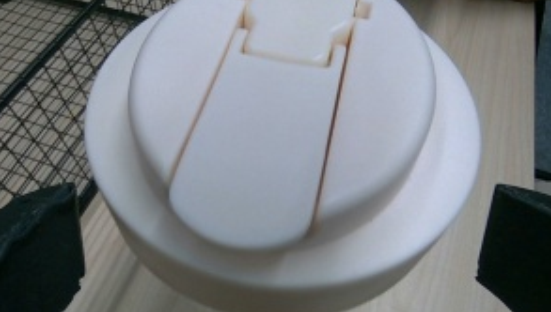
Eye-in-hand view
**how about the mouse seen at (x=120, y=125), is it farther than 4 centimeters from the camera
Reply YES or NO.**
No mouse in view, so I can't say.

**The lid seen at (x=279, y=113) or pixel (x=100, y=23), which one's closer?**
Pretty sure it's the lid seen at (x=279, y=113).

